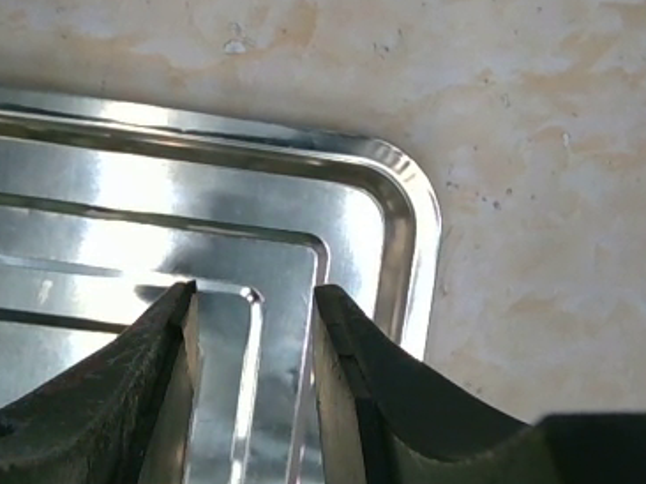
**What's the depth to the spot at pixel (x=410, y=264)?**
27.0 cm

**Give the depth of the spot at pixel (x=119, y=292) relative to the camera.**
26.3 cm

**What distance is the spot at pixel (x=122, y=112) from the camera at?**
25.0 cm

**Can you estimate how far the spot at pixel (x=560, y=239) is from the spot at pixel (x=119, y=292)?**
17.8 cm

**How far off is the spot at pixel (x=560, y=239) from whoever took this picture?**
28.8 cm

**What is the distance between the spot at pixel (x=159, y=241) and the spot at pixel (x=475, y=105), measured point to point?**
13.6 cm

